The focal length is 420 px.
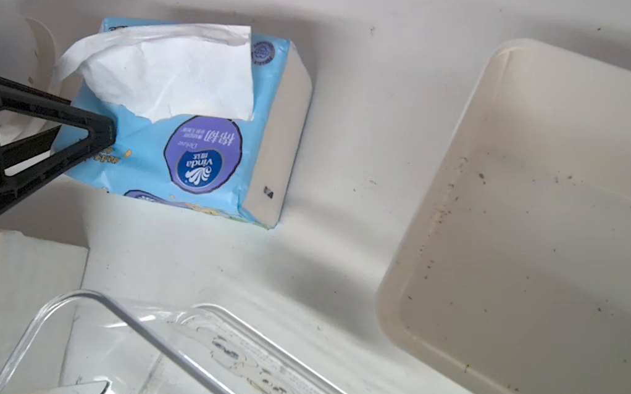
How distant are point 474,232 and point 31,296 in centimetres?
27.0

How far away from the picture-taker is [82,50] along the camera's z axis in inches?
9.24

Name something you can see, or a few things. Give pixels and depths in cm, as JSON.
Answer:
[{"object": "white tissue sheet", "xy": [171, 74], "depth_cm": 23.1}]

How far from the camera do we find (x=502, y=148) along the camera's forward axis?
0.258m

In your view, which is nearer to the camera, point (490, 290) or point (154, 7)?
point (490, 290)

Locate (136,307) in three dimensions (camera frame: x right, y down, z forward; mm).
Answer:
(-120, 69, 279)

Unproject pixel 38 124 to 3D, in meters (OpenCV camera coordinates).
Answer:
(-0.180, -0.044, 0.270)

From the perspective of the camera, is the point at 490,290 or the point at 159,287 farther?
the point at 159,287

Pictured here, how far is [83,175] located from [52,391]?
13.8cm

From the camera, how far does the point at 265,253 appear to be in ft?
0.885

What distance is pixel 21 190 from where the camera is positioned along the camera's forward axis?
22.2 centimetres

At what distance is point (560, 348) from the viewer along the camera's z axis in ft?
0.734

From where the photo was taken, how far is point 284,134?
25.7cm

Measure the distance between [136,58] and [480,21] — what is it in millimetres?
222

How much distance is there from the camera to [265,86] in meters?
0.232

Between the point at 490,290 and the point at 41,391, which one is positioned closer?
the point at 490,290

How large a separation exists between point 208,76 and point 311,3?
0.422 feet

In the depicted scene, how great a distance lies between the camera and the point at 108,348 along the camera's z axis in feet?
0.905
